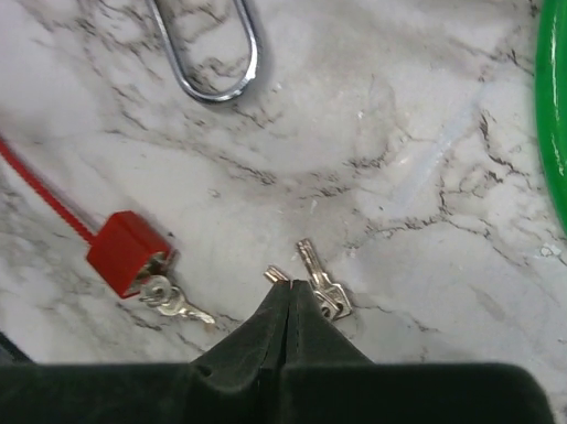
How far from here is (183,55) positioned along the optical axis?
22.3cm

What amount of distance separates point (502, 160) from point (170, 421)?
18.0cm

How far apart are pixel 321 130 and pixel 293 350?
0.134m

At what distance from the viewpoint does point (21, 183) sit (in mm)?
259

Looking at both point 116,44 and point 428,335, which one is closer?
point 428,335

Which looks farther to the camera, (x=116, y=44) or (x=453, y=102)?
(x=116, y=44)

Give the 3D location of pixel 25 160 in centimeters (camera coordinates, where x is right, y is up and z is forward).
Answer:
(-14.7, 2.9, 25.7)

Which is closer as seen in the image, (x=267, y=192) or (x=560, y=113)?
(x=560, y=113)

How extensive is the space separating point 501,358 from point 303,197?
0.370ft

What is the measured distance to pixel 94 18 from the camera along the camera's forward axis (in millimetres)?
239

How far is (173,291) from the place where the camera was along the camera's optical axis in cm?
22.6

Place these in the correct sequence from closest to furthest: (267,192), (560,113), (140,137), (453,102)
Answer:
(560,113)
(453,102)
(267,192)
(140,137)

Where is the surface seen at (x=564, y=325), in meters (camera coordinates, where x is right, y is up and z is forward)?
(0.117, -0.047, 0.170)

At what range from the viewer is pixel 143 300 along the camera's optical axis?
220 mm

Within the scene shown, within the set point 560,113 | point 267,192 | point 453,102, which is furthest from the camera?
point 267,192

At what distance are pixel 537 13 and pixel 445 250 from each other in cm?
10.3

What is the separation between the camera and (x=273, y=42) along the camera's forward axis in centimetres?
20.7

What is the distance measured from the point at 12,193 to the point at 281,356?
23.9 cm

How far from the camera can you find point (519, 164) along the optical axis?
175mm

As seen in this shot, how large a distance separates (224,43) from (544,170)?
0.510 ft

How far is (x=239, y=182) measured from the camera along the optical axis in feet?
0.704

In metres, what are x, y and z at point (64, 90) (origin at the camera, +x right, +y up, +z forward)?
(-0.120, 0.066, 0.247)

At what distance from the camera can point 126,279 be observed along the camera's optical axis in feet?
0.704
